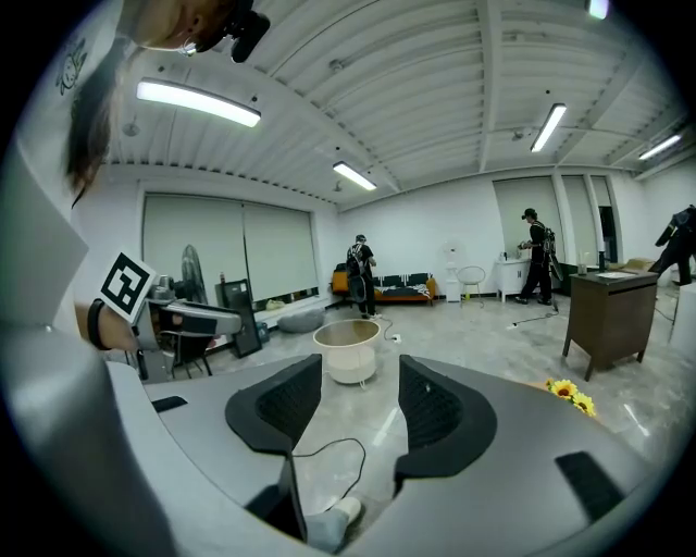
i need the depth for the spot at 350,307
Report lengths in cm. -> Around 401.7 cm.
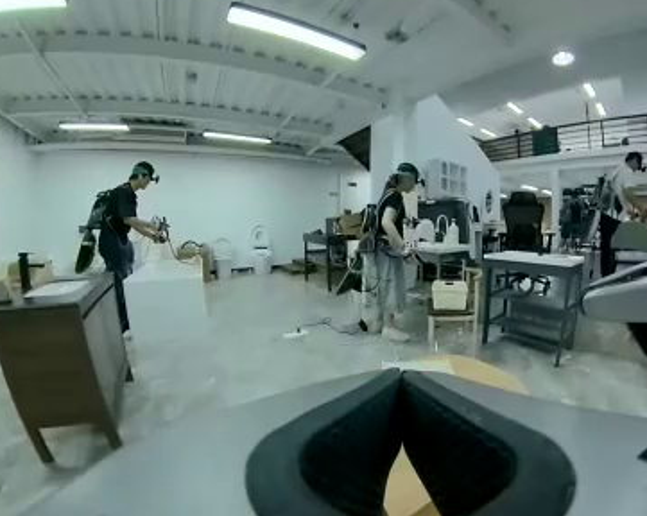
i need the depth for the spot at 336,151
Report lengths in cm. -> Around 615.2 cm.
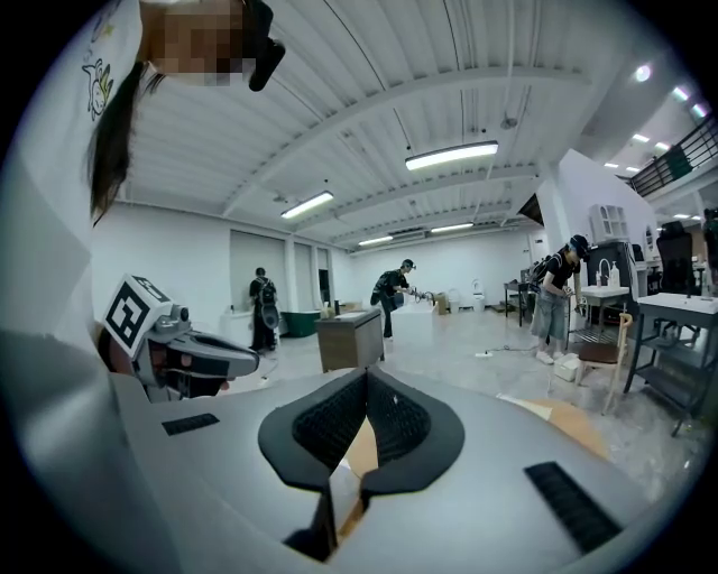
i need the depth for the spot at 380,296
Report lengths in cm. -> Around 323.1 cm.
